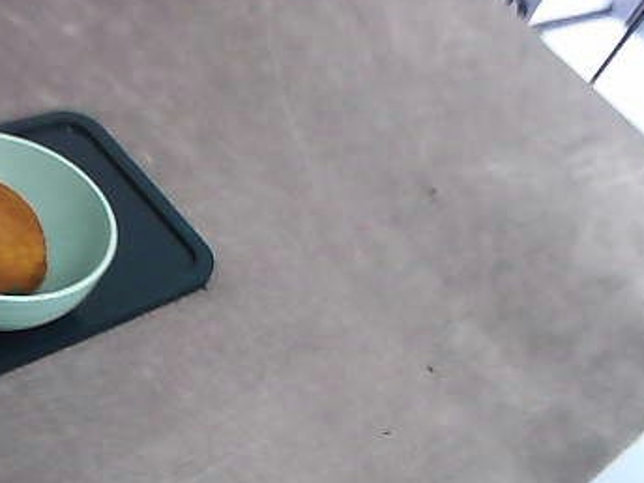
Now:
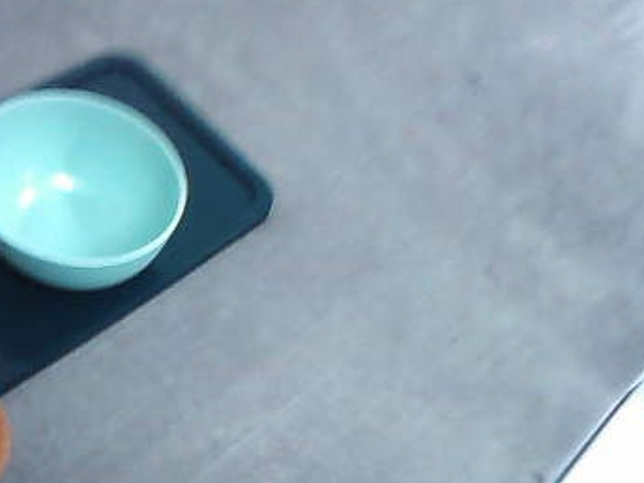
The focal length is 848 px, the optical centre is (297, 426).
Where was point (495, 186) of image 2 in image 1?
[443, 290]
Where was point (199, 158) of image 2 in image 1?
[143, 219]
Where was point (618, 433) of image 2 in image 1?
out of view
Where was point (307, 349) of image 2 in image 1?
[230, 421]
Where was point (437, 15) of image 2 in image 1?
[400, 129]
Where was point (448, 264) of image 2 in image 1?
[388, 357]
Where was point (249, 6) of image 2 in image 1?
[216, 92]
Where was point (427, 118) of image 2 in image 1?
[382, 218]
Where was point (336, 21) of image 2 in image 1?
[300, 119]
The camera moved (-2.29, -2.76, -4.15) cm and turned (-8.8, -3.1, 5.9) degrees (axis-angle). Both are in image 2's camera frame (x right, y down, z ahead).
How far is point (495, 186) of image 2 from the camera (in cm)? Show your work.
Same point in image 1: (443, 290)
Lens distortion: small
Without the rotation = (443, 290) rotated by (8.8, 3.1, -5.9) degrees = (475, 132)
Disparity in y = 132 - 186 = -54 px
Pixels from centre = 132 - 426 = -294 px
Depth = (focal length * move down - pixels from centre * move ahead) / disparity = (848 * (-2.76) - (-294) * (-4.15)) / (-54) = (-2340.48 - 1220.1) / (-54) = -3560.58 / (-54) = 65.9 cm
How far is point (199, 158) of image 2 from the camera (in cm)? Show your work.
Same point in image 1: (143, 219)
Lens distortion: small
Without the rotation = (143, 219) rotated by (8.8, 3.1, -5.9) degrees = (155, 93)
Disparity in y = 93 - 158 = -65 px
Pixels from centre = 93 - 426 = -333 px
Depth = (focal length * move down - pixels from centre * move ahead) / disparity = (848 * (-2.76) - (-333) * (-4.15)) / (-65) = (-2340.48 - 1381.95) / (-65) = -3722.43 / (-65) = 57.3 cm
